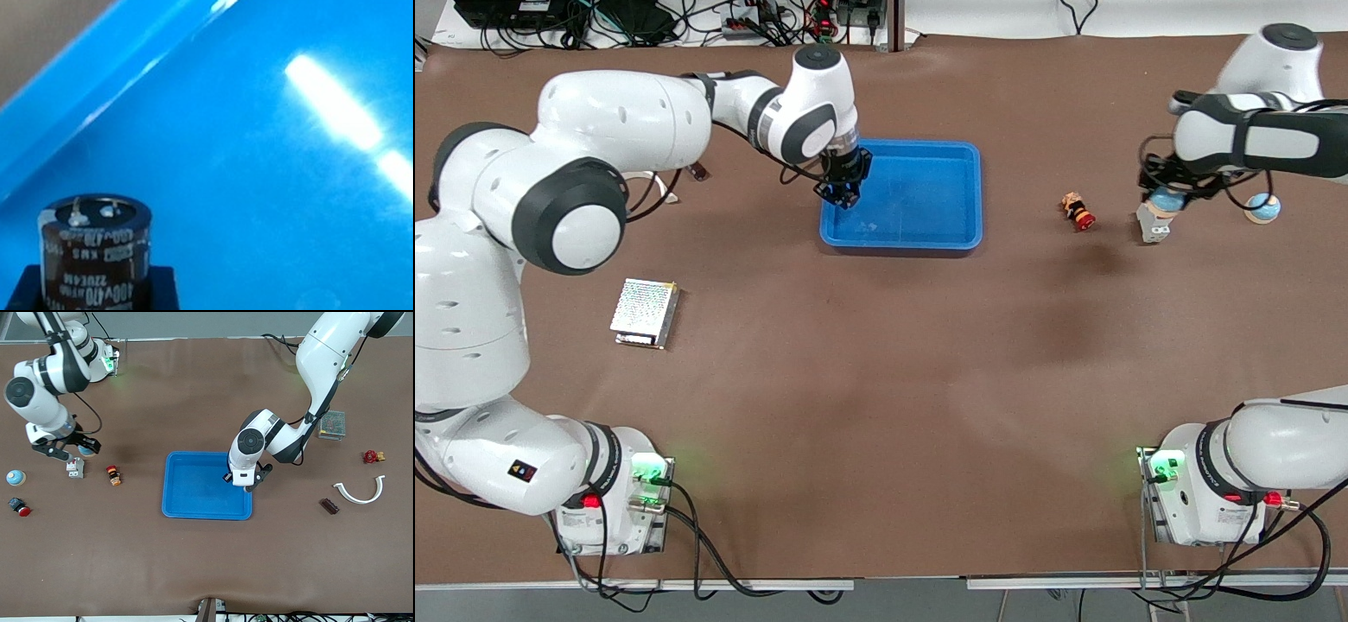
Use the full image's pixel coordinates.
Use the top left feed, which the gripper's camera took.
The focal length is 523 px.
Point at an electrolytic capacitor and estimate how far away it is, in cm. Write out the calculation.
Position in the image: (93, 289)
Endpoints: (43, 295), (148, 295)
Span in pixels = 148 − 43 = 105 px
Real span ≈ 2.7 cm
Distance = focal length × real span / span in pixels = 523 × 2.7 / 105 = 13.4 cm
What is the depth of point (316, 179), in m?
0.187
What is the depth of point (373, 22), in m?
0.173
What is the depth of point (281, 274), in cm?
19.7
